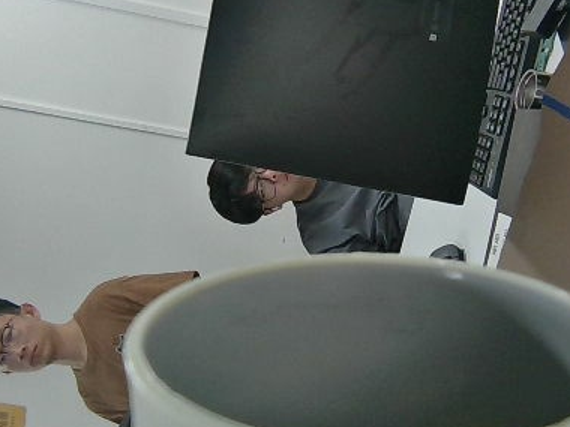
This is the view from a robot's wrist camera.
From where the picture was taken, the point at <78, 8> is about 2.467 m away.
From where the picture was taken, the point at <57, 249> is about 2.781 m away.
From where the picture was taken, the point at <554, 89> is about 0.668 m away.
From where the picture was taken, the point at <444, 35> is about 0.762 m away.
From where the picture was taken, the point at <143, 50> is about 2.526 m away.
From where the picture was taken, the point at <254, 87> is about 0.733 m away.
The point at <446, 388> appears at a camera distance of 0.153 m.
